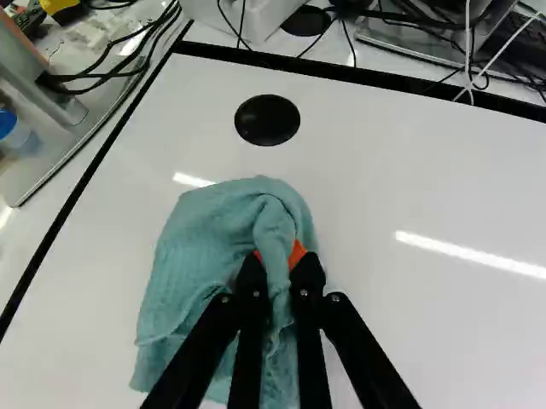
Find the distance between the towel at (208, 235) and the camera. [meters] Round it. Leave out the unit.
0.19
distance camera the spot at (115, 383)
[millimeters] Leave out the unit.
176
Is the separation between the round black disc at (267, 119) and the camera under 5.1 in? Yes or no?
no
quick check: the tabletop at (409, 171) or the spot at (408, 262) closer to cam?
spot at (408, 262)
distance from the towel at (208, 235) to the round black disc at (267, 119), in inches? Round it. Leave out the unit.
7
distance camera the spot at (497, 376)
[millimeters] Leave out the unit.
174
